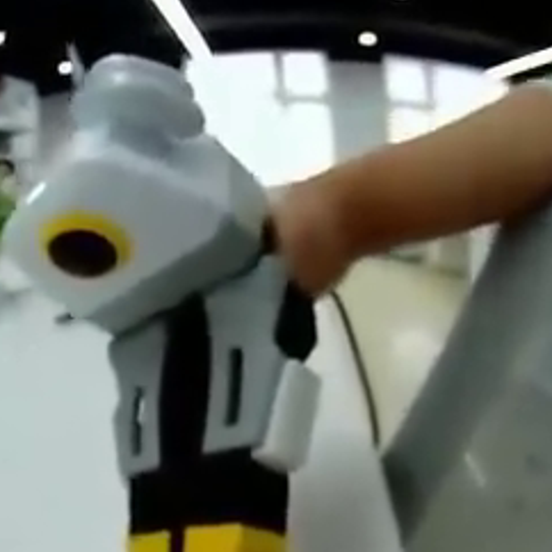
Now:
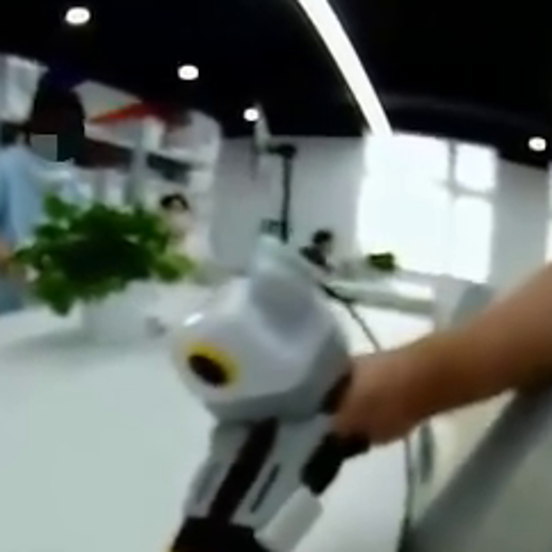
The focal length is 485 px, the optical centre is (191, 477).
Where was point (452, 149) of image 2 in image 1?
[278, 60]
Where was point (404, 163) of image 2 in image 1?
[229, 82]
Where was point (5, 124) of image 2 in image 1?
out of view
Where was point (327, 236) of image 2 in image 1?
hidden
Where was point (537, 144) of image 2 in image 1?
[367, 40]
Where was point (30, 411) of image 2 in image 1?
out of view
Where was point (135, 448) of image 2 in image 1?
[1, 439]
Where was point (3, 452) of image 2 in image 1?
out of view
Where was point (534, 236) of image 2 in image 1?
[375, 128]
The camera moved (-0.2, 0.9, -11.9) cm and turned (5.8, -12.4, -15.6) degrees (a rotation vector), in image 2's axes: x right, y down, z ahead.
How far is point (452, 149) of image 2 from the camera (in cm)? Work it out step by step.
Same point in image 1: (278, 60)
Lens distortion: too large to triangulate
Depth ≈ 334.5 cm
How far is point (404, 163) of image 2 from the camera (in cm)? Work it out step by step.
Same point in image 1: (229, 82)
Lens distortion: too large to triangulate
Depth ≈ 363.5 cm
